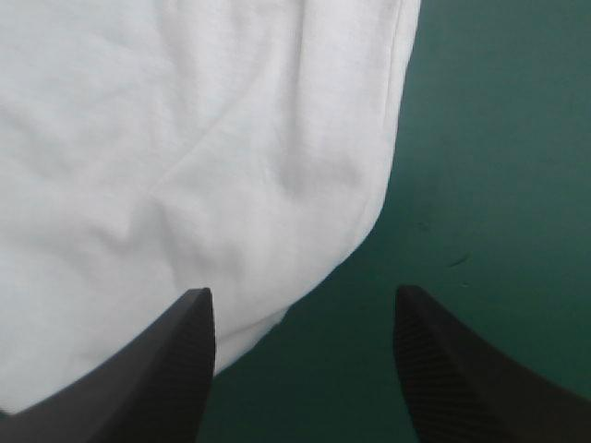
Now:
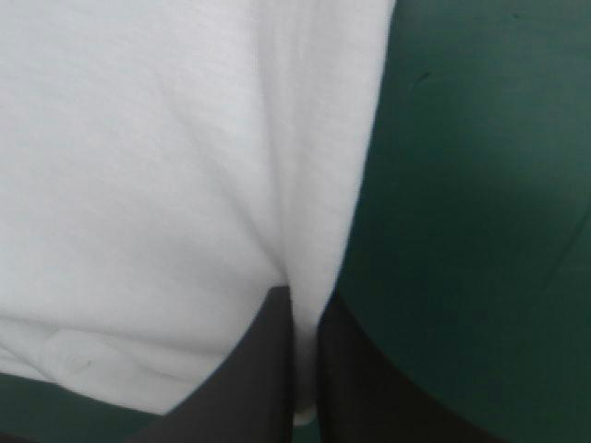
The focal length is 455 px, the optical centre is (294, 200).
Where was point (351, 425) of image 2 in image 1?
on the gripper
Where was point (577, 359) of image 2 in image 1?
out of view
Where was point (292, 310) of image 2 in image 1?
on the gripper
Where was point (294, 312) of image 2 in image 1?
on the gripper
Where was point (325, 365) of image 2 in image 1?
on the gripper
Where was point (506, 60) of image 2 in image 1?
[460, 307]
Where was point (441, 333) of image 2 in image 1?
out of view
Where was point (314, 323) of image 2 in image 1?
on the gripper
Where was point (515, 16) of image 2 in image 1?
[464, 283]
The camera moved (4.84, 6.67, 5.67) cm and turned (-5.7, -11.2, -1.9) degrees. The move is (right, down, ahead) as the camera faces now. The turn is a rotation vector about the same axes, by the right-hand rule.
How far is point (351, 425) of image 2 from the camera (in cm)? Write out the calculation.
Same point in image 1: it moves with the camera, so can't triangulate
Depth by eye ≈ 6.3 cm
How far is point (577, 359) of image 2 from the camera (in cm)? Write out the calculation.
Same point in image 1: out of view, so can't triangulate
Depth by eye ≈ 14.2 cm
